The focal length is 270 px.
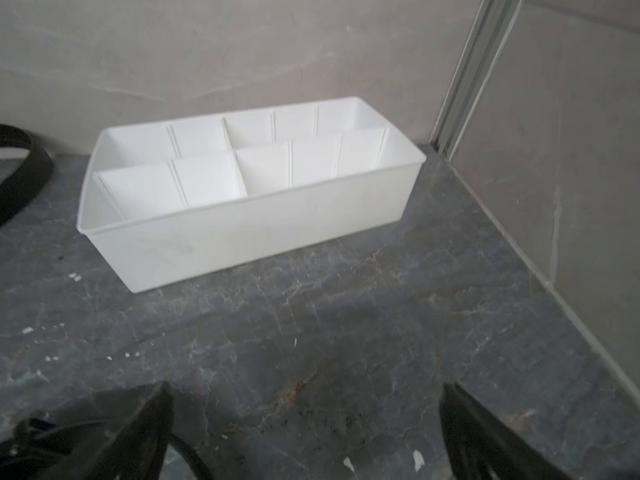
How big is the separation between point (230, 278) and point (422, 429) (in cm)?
19.3

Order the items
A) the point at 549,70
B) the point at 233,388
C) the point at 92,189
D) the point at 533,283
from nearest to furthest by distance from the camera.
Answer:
1. the point at 233,388
2. the point at 92,189
3. the point at 533,283
4. the point at 549,70

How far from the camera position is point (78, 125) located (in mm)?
381

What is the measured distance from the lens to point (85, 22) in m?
0.312

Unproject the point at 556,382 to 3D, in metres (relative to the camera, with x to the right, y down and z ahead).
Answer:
(0.189, 0.107, 0.221)

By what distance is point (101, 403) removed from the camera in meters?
0.184

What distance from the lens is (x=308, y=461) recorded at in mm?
174

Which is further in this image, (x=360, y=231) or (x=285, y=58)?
(x=285, y=58)

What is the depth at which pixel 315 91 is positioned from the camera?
399 millimetres

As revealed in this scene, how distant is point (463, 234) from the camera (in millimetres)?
323

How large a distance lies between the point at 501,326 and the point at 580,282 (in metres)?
0.118

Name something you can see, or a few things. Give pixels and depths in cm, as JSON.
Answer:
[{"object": "storage roll", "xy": [38, 170], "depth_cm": 31.9}]

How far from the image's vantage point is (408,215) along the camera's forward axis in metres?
0.336

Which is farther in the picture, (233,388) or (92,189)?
(92,189)

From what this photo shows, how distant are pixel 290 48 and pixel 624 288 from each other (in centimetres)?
43.8

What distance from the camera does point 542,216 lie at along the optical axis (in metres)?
0.322

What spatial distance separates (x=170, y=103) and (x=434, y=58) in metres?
0.391

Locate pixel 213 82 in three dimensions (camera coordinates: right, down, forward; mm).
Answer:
(-150, -206, 372)
